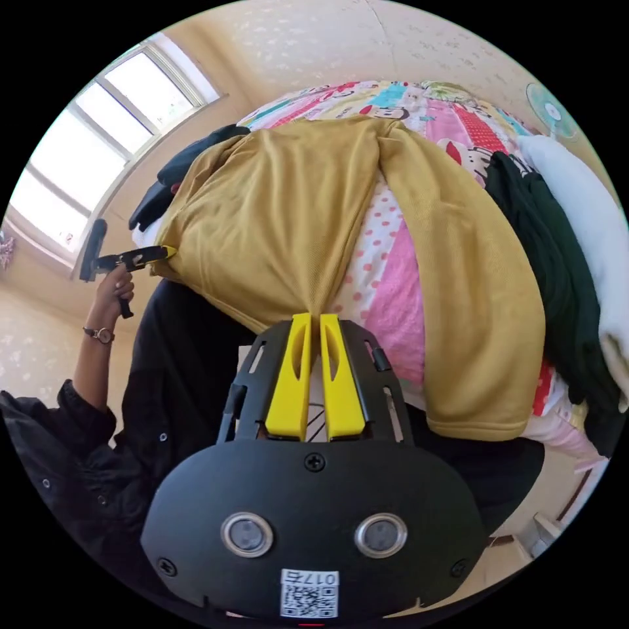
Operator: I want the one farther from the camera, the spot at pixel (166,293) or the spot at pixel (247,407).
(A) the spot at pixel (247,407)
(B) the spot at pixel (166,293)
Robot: (B) the spot at pixel (166,293)
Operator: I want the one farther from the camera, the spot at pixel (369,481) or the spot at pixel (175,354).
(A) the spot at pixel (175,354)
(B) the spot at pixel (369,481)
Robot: (A) the spot at pixel (175,354)
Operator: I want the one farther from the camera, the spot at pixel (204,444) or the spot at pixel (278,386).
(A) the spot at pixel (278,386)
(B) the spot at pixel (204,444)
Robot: (B) the spot at pixel (204,444)
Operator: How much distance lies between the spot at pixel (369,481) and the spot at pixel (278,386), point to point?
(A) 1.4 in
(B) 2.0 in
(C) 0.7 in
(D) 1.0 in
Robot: (B) 2.0 in
